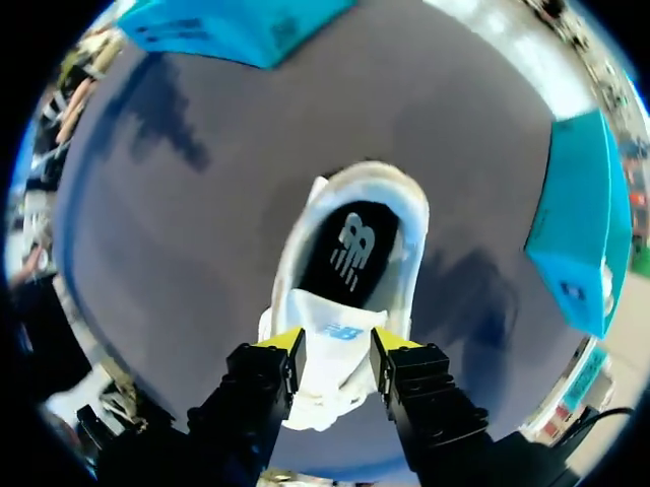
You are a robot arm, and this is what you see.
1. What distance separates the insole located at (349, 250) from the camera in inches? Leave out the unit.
6.8
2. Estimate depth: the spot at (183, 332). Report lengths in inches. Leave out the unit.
8.5
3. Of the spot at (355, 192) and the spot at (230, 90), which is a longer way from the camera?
spot at (230, 90)
